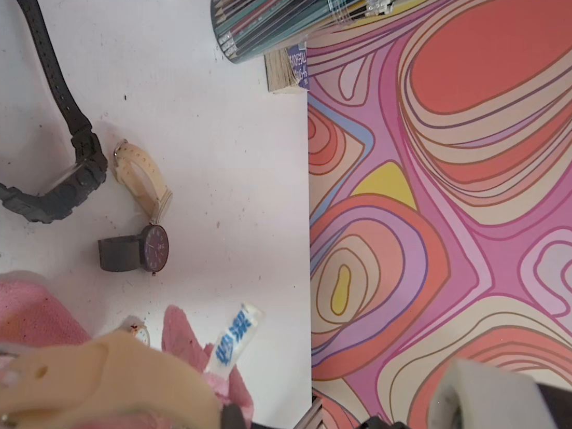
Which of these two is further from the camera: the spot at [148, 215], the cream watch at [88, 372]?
spot at [148, 215]

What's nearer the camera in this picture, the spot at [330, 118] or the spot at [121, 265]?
spot at [121, 265]

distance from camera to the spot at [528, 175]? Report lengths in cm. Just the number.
63.0

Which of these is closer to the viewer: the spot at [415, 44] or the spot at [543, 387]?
spot at [543, 387]

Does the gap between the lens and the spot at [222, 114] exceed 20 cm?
yes

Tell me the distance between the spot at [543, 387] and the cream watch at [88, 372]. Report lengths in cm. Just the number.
12.5

